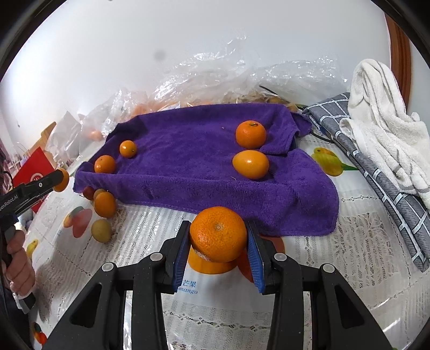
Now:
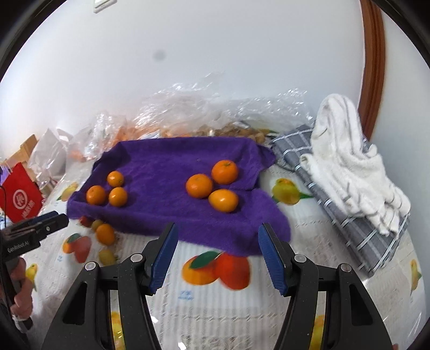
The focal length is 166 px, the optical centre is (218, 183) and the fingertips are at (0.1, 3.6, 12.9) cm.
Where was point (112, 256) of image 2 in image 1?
[109, 230]
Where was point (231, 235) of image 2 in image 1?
[261, 201]
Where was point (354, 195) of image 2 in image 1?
[405, 164]
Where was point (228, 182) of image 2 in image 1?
[256, 144]
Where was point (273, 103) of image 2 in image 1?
[303, 65]
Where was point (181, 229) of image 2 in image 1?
[194, 194]
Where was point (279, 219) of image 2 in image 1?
[326, 184]
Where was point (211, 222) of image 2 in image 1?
[234, 182]
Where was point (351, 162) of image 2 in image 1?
[397, 124]
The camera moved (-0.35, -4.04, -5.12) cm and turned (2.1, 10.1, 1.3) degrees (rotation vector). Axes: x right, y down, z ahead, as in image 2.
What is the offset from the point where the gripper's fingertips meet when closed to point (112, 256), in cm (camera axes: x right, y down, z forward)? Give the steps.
In image 1: (109, 230)
Lens distortion: large, but it mostly cancels out here
Without the rotation = (109, 230) rotated by (-2.1, -10.1, -1.3) degrees = (61, 248)
Disparity in x = 61 - 112 = -51 px
Pixels from centre = 61 - 218 = -157 px
Depth = (focal length * move right - pixels from centre * move ahead) / disparity = (166 * (-0.35) - (-157) * (-5.12)) / (-51) = (-58.1 - 803.84) / (-51) = -861.94 / (-51) = 16.9 cm
Right of the camera: about -13.9 cm
Down from the camera: about 9.6 cm
Offset = (right, down, depth) - fingertips = (-13.9, 9.6, 16.9) - (0.1, 3.6, 12.9) = (-14.0, 6.0, 4.0) cm
Would the fingertips close on that exact spot? no
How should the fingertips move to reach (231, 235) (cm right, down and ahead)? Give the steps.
In image 1: (261, 201)
Lens distortion: small
Without the rotation = (261, 201) rotated by (-2.1, -10.1, -1.3) degrees = (231, 206)
Disparity in y = 206 - 235 = -29 px
Pixels from centre = 206 - 183 = 23 px
Depth = (focal length * move down - pixels from centre * move ahead) / disparity = (166 * (-4.04) - 23 * (-5.12)) / (-29) = (-670.64 - (-117.76)) / (-29) = -552.88 / (-29) = 19.1 cm
Right of the camera: about 1.5 cm
Down from the camera: about 6.2 cm
Offset = (right, down, depth) - fingertips = (1.5, 6.2, 19.1) - (0.1, 3.6, 12.9) = (1.4, 2.6, 6.2) cm
Would the fingertips close on that exact spot? no
